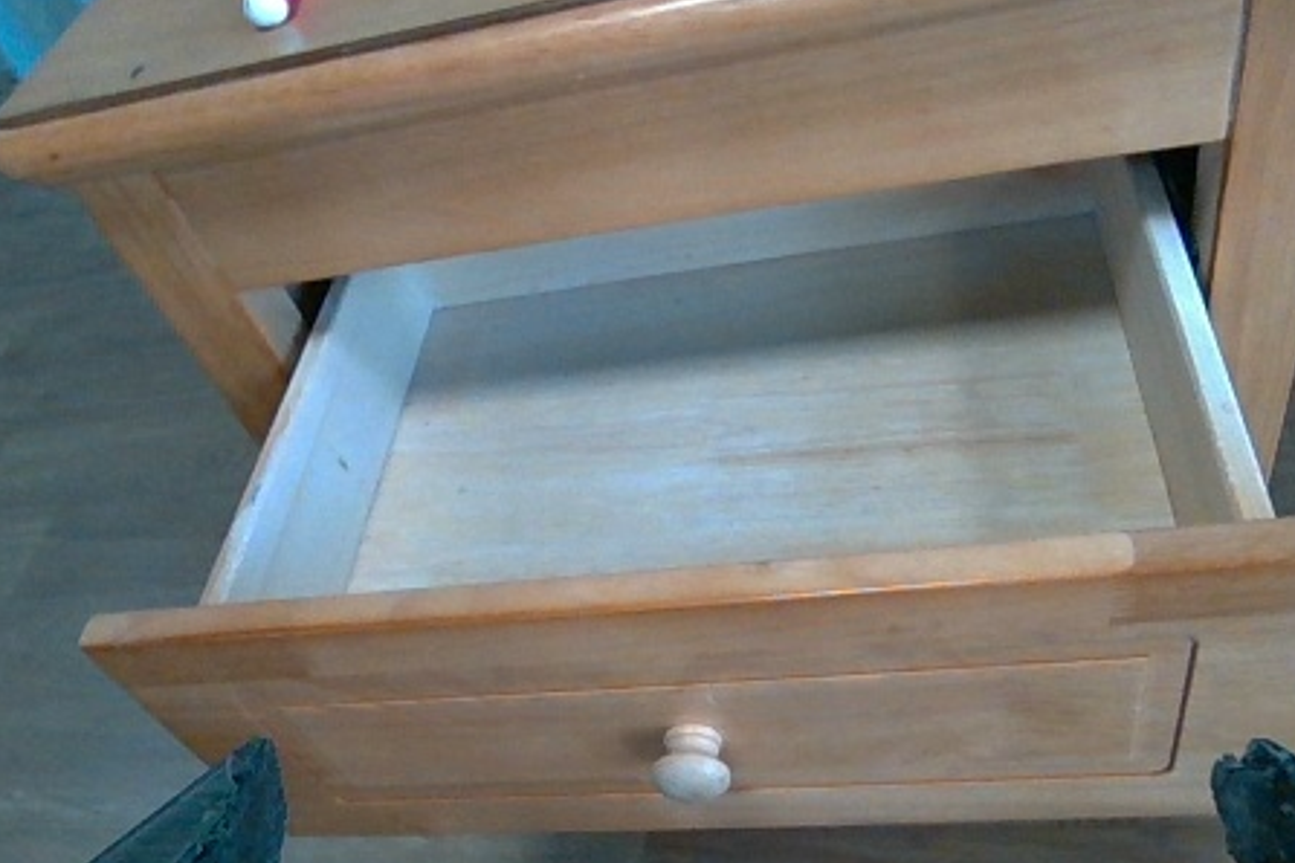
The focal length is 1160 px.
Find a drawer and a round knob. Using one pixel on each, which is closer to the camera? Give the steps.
Drawer: at (864, 502), depth ~ 45.5 cm
Round knob: at (690, 771), depth ~ 34.6 cm
Compare the depths: 34.6 < 45.5
Closer: round knob
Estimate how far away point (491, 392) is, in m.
0.56
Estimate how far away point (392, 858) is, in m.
0.74
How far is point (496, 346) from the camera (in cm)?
57.4
